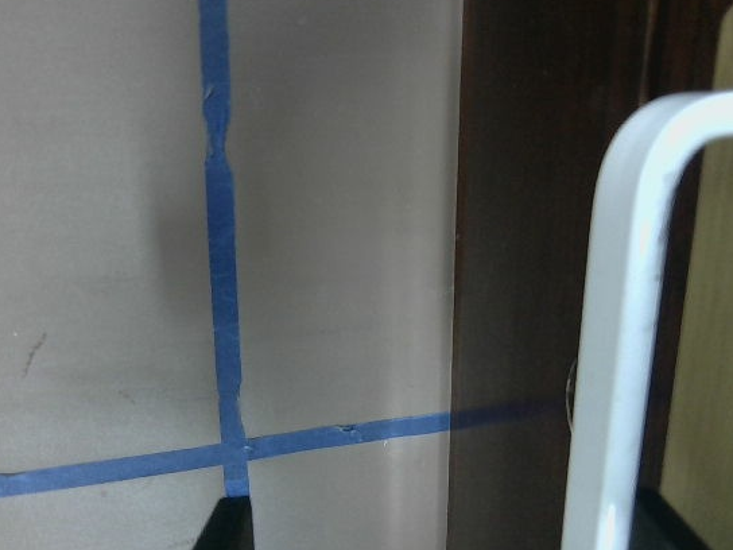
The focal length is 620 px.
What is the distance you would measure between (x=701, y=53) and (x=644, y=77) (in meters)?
0.018

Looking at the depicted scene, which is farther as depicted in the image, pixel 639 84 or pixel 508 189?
pixel 508 189

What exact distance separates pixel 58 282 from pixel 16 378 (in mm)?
40

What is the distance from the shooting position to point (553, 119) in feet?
0.626

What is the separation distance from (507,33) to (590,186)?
71 millimetres

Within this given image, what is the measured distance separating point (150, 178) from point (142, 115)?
0.074 ft

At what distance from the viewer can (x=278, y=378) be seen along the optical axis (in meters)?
0.265

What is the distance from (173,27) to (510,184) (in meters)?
0.131

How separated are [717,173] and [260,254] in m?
0.171

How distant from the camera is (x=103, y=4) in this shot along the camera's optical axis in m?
0.217

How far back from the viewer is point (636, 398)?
11.8cm

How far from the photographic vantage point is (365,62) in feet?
0.801

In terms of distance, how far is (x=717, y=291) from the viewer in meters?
0.124

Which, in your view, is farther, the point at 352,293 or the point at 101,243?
the point at 352,293

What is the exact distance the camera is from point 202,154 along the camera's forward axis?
0.775 feet

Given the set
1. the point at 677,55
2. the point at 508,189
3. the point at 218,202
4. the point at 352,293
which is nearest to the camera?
the point at 677,55

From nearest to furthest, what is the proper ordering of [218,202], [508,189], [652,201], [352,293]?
[652,201] < [508,189] < [218,202] < [352,293]

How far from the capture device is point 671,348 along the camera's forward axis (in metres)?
0.137

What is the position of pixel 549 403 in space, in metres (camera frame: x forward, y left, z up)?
(0.205, -0.061, -0.043)

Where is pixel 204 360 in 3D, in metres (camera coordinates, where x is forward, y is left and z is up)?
(0.255, 0.066, -0.035)

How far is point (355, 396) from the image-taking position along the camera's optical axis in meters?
0.276

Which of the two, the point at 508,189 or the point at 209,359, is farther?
the point at 209,359

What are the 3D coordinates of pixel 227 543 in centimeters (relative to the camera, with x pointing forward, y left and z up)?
(12.5, 2.8, -5.4)
